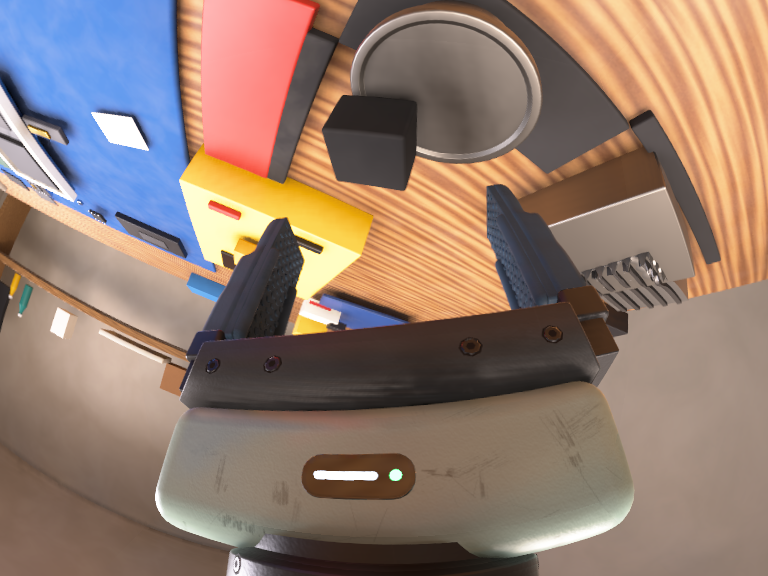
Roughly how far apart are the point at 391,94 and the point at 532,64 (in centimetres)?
7.0

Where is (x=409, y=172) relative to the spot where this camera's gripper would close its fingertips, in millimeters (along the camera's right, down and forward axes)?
(11, -30, 9)

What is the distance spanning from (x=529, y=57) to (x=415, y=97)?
2.35 inches

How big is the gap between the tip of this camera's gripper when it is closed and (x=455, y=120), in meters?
0.065

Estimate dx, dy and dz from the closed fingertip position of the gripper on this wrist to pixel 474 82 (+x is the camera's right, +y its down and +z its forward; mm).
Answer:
(39, -62, -31)

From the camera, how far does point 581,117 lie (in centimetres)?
15.6

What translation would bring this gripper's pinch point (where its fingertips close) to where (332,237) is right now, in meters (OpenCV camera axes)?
(-0.058, -0.023, 0.185)

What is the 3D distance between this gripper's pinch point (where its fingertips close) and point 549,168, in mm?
149

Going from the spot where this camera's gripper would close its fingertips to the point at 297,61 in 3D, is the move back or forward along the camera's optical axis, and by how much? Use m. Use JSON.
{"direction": "forward", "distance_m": 0.020}

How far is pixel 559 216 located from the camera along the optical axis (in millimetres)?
214

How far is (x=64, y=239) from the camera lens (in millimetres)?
1581

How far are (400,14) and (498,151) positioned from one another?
0.088 metres

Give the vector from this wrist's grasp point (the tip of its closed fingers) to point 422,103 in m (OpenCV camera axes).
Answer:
(0.017, -0.061, -0.011)

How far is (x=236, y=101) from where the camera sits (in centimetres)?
21.1

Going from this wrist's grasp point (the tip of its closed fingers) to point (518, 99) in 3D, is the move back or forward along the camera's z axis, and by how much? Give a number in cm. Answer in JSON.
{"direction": "back", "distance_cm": 3.1}

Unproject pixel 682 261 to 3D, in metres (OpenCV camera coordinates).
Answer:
(0.251, -0.022, 0.183)

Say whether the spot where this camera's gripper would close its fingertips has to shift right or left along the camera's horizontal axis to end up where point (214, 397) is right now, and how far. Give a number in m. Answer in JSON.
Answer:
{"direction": "left", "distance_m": 0.041}

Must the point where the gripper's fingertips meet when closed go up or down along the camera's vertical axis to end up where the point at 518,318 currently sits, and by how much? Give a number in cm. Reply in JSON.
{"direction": "down", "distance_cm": 3.7}

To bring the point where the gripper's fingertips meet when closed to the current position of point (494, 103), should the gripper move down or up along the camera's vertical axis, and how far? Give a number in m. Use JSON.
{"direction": "up", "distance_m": 0.056}

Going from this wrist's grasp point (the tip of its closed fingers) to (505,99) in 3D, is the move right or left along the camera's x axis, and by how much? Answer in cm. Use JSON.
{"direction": "right", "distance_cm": 5.4}
